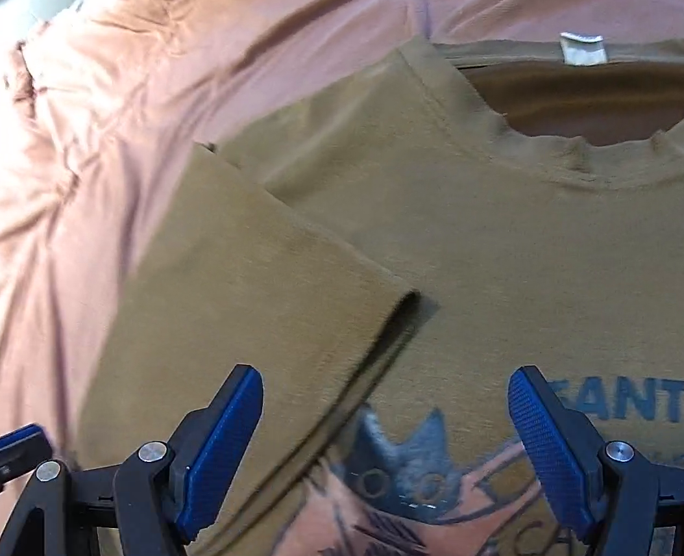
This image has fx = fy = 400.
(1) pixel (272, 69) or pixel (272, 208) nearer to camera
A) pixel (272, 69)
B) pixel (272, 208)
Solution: B)
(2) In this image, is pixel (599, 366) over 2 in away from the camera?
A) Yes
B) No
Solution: A)
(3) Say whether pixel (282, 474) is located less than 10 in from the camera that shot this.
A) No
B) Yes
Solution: B)
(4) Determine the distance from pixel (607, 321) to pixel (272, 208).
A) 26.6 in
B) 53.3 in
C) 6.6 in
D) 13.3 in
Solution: C)
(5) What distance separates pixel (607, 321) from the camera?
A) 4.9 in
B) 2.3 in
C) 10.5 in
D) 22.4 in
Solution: A)
